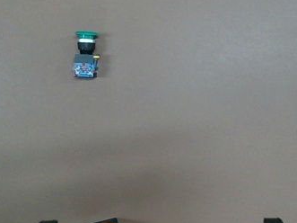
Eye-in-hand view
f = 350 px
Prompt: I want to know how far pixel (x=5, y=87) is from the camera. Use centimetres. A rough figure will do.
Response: 65 centimetres.

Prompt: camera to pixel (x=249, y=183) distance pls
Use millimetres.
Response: 611 millimetres.

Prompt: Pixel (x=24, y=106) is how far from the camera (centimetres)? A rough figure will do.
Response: 65 centimetres.

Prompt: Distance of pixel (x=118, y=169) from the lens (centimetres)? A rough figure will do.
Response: 64 centimetres.

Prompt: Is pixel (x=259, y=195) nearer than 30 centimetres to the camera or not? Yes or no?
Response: No.

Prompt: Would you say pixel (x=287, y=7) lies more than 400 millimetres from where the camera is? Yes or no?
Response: Yes.

